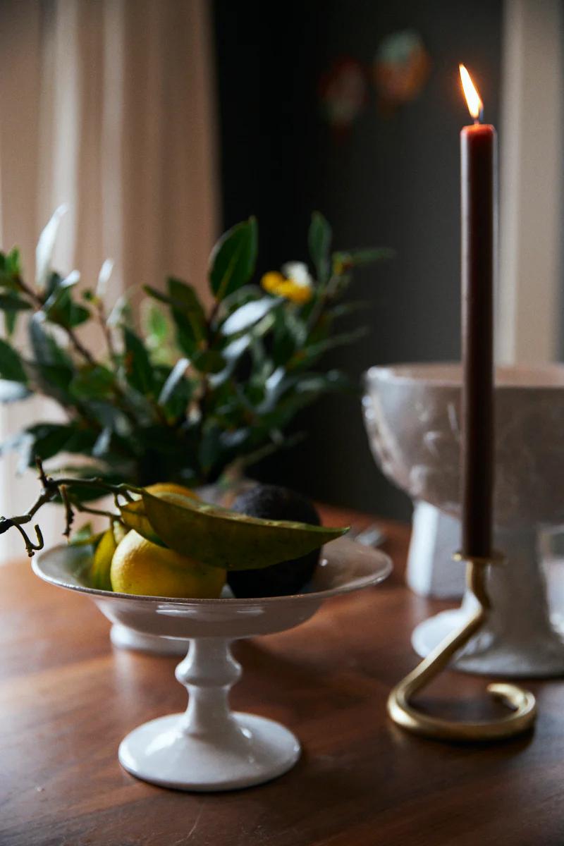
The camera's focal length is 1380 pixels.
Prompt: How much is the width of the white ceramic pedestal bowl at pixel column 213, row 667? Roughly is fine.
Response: around 19 cm

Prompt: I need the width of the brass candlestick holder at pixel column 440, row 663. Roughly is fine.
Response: around 8 cm

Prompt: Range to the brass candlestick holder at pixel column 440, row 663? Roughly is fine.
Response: around 94 cm

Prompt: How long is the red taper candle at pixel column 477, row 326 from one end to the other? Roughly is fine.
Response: around 31 cm

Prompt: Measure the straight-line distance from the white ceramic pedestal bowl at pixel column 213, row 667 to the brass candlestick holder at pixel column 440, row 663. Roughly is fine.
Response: around 17 cm

